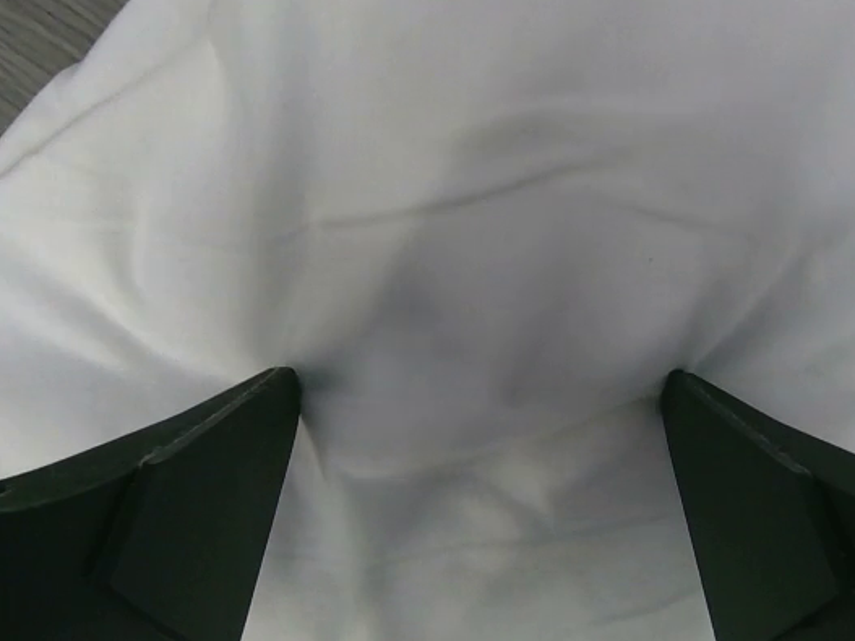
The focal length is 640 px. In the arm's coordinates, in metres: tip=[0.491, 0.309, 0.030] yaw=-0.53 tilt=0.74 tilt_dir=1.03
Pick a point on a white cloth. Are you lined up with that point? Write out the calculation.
White cloth: at (503, 166)
Where the gripper would land, going straight down: (477, 385)
Offset right in the image ≈ 0.005 m
Offset up in the image ≈ 0.049 m
Image right, in the arm's axes = (cos(yaw), sin(yaw)) = (cos(-0.53), sin(-0.53)) = (0.863, -0.506)
Image up, in the arm's axes = (-sin(yaw), cos(yaw)) = (0.506, 0.863)
Move = offset right × image right + offset up × image up = 0.005 × (0.863, -0.506) + 0.049 × (0.506, 0.863) = (0.029, 0.040) m
Goal = tip + move = (0.491, 0.309) + (0.029, 0.040) = (0.520, 0.349) m
Length of the move = √(0.029² + 0.040²) = 0.049 m
Lined up (within 0.02 m)? 0.049 ≥ 0.02, so no
